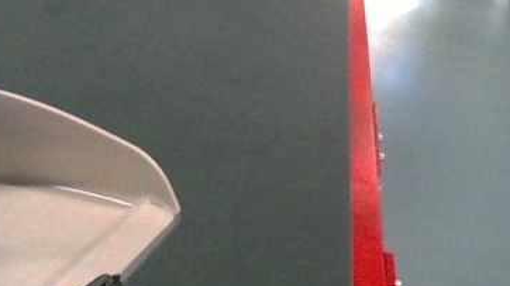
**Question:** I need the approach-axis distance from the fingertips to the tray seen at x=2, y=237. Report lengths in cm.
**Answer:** 14.2

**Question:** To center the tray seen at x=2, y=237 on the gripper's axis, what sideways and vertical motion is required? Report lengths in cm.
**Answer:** left 16.8 and down 11.9

